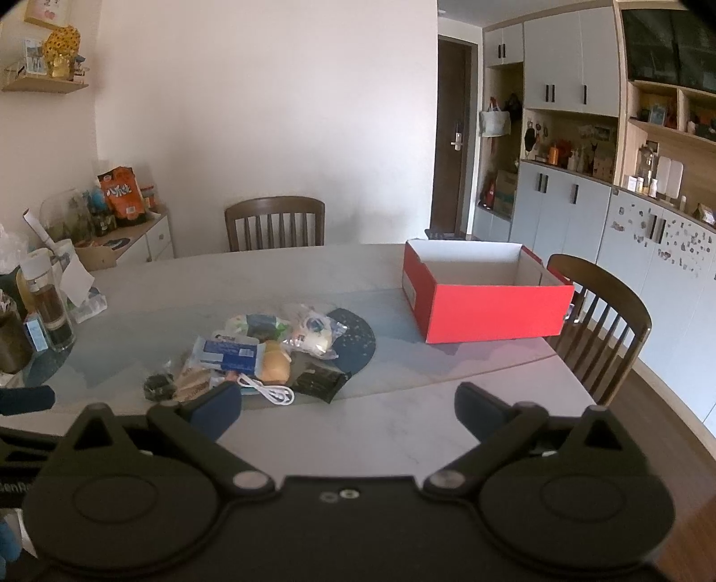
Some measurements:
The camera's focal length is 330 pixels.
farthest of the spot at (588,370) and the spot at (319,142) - the spot at (319,142)
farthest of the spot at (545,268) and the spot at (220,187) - the spot at (220,187)
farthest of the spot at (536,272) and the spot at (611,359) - the spot at (611,359)
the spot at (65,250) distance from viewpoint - 0.692 m
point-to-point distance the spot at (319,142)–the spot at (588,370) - 1.380 m
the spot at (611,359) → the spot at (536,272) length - 0.423 m
